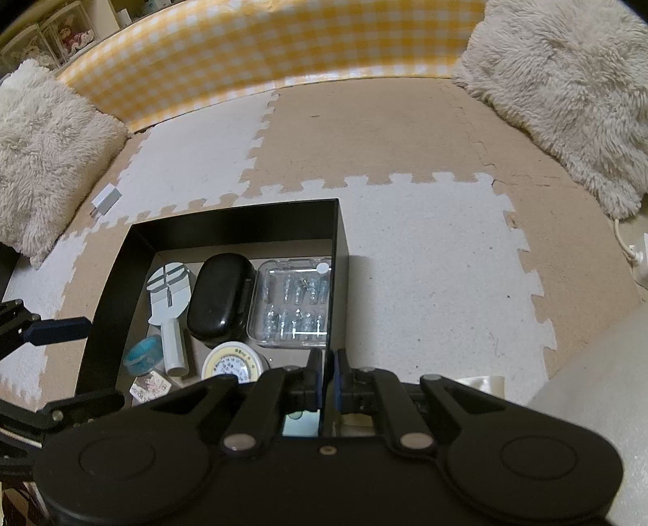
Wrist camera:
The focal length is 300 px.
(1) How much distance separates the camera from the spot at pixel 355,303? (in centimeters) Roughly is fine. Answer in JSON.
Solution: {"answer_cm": 24}
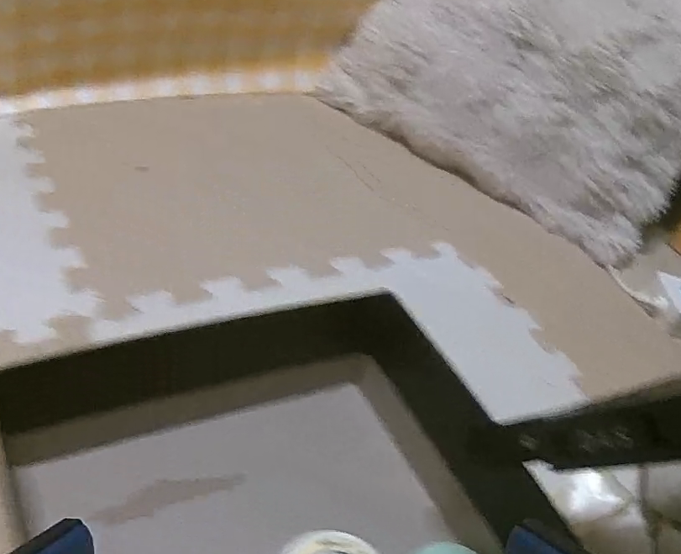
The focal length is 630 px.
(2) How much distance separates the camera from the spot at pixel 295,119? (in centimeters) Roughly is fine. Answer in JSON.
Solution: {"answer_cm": 62}
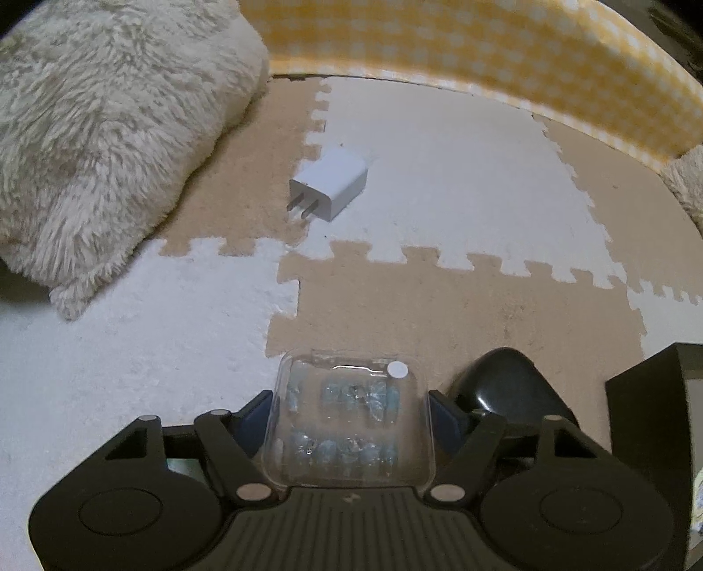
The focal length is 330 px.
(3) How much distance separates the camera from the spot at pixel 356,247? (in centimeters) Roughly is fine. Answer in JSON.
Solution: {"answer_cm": 21}
